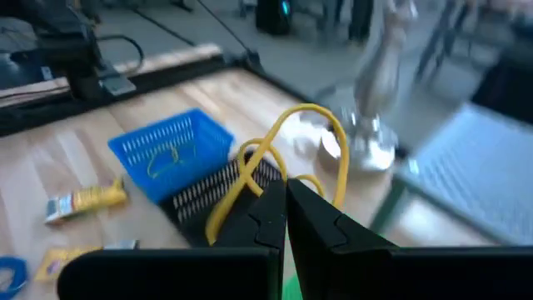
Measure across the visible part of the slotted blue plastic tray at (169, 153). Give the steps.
Actual size ~ 15.4 cm
Opposite edges: (129, 174), (218, 123)
Apparent size = sqrt((218 - 129)**2 + (174 - 123)**2) = 103 px
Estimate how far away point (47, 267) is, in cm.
28.3
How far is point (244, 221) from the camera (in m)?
0.071
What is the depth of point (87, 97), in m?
0.530
